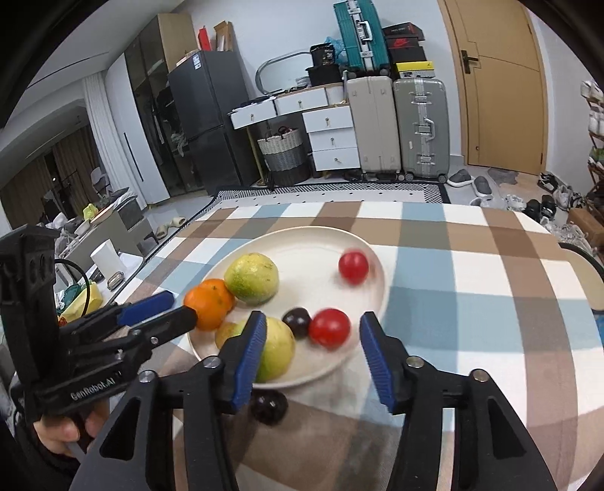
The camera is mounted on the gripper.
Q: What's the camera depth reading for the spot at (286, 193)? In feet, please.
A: 5.5
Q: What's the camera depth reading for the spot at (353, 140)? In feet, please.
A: 4.7
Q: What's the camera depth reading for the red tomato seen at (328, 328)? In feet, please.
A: 0.5
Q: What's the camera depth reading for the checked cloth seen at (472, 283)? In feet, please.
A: 0.6
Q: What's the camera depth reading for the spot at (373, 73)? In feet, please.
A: 3.6
